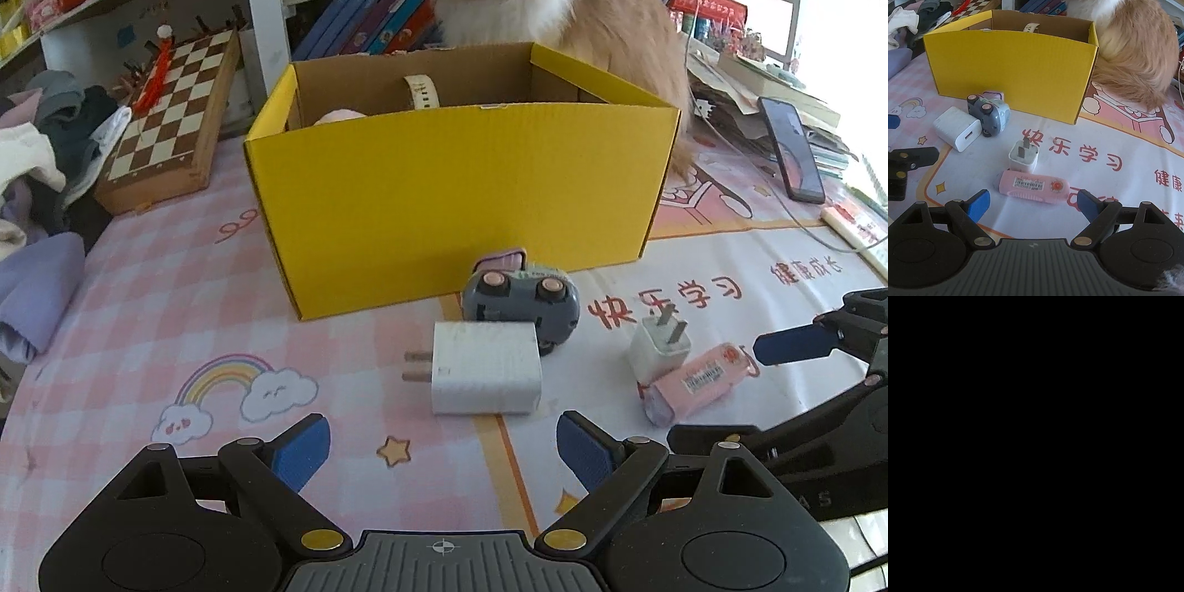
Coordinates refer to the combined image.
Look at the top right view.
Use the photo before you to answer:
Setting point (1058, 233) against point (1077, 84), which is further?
point (1077, 84)

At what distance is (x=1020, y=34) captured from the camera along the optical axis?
14.7cm

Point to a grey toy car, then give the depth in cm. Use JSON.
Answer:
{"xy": [990, 116], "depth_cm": 18.1}

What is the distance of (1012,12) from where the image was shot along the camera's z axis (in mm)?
284

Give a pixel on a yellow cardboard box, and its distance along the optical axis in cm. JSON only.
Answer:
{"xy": [1013, 68], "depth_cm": 18.4}

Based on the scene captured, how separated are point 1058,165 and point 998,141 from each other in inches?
3.02

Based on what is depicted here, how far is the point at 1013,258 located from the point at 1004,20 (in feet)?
1.368

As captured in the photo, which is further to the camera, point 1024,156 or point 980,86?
point 980,86

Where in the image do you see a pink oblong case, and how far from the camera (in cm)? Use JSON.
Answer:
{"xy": [1033, 186], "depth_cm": 15.6}

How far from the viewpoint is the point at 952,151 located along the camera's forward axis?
0.625 ft

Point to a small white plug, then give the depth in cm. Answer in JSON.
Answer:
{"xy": [1024, 158], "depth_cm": 16.1}

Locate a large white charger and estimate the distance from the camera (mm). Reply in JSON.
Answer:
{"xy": [956, 129], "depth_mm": 178}

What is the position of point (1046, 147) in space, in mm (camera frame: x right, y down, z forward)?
(12, -1, 206)

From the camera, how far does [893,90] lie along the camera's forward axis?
0.270 m

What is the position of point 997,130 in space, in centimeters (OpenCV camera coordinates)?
(-4.5, -2.1, 19.6)

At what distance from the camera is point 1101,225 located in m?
0.068

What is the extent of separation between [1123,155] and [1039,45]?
0.171 meters

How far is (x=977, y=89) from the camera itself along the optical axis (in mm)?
224

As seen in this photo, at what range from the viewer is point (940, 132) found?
0.183 meters

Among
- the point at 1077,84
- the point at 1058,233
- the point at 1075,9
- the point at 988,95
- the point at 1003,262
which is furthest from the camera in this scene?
the point at 1075,9

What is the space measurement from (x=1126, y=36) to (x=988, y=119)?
0.303m

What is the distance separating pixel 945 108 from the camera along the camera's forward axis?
9.26 inches
